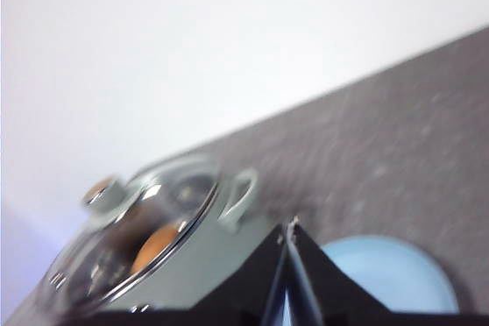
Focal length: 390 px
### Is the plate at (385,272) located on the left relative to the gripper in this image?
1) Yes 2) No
2

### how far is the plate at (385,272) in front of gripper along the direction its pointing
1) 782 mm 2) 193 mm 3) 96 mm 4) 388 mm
2

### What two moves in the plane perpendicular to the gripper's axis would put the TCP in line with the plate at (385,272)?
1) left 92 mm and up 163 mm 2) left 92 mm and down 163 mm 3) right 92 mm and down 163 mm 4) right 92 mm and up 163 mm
3

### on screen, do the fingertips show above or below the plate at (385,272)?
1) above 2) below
1

